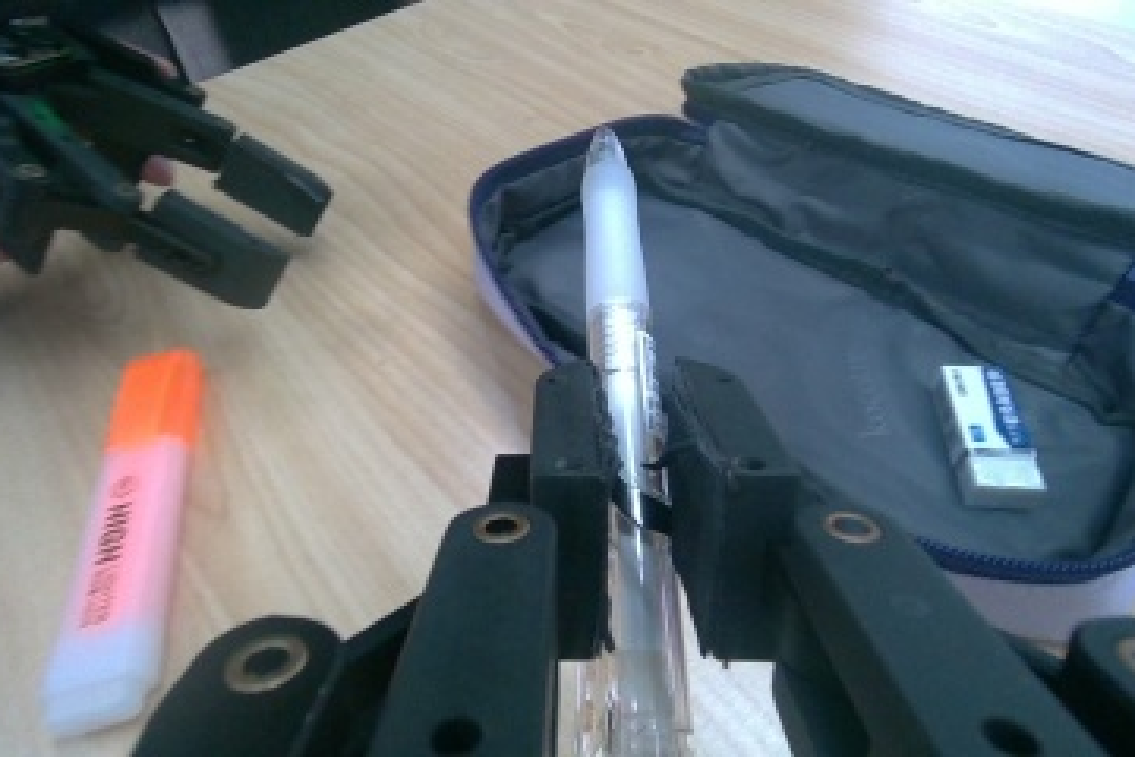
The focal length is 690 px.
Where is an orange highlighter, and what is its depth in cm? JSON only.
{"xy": [102, 679], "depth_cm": 16.3}
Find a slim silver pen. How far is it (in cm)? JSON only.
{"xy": [635, 720], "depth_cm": 7.7}
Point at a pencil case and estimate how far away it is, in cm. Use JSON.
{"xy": [884, 244], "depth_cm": 24.6}
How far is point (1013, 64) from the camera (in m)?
0.356
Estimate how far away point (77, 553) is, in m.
0.201
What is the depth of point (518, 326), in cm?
20.4
